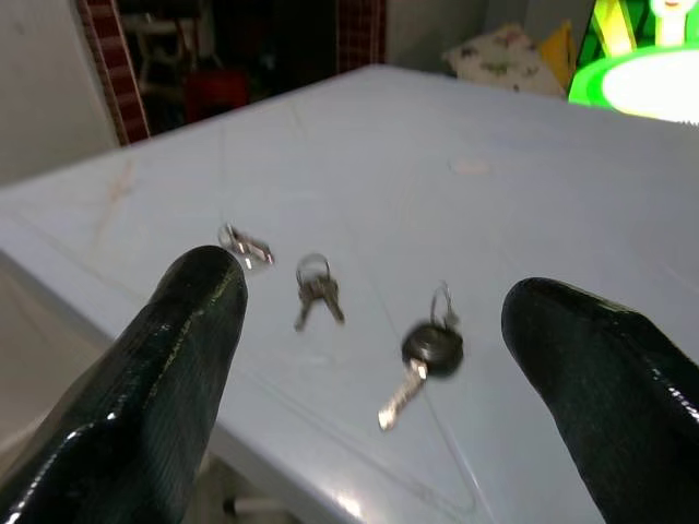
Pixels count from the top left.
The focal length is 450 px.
1. How much more depth does point x=126, y=85 have than the black-headed key at x=429, y=353, in millimeters? Use a full sentence.
Point x=126, y=85 is more remote from the camera than the black-headed key at x=429, y=353 by 592 mm.
2. How much more depth does point x=405, y=85 have than point x=211, y=296, in millimeters? Use a full sentence.
Point x=405, y=85 is more remote from the camera than point x=211, y=296 by 806 mm.
3. How much more depth does point x=304, y=253 have than point x=230, y=329, in millimeters? Use a full sentence.
Point x=304, y=253 is more remote from the camera than point x=230, y=329 by 281 mm.
4. How much more depth does point x=221, y=144 have than point x=367, y=334, in millimeters? Use a full sentence.
Point x=221, y=144 is more remote from the camera than point x=367, y=334 by 291 mm.
